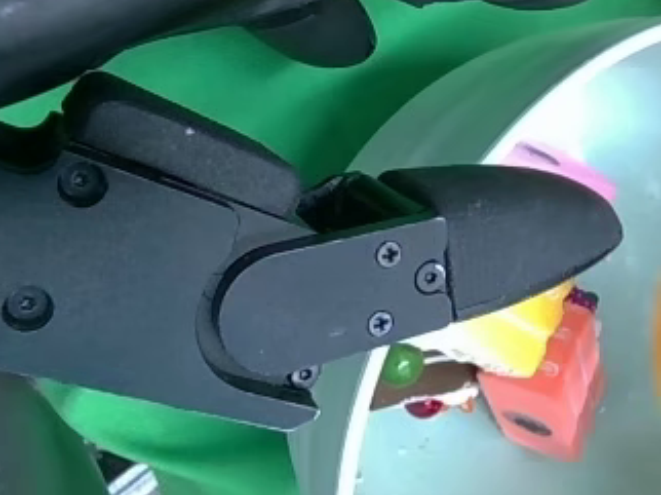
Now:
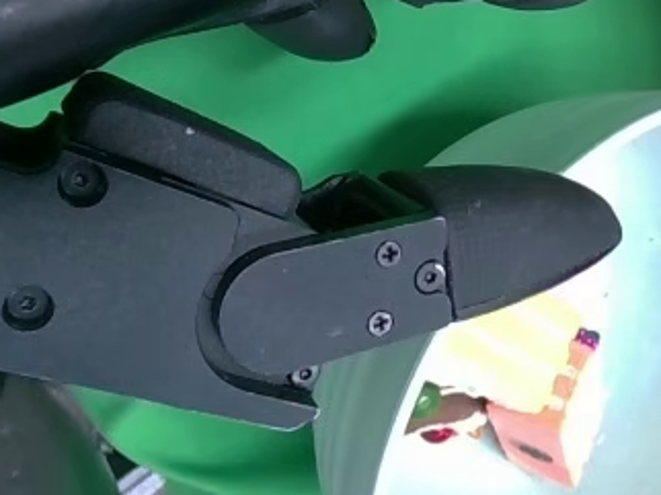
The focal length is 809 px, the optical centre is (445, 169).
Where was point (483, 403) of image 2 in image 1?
[473, 371]
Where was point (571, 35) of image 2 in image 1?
out of view
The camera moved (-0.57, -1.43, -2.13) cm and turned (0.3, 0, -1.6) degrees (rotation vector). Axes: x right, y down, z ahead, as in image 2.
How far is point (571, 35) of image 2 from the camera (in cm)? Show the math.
Same point in image 1: out of view, so can't triangulate
Estimated depth ≈ 30.5 cm
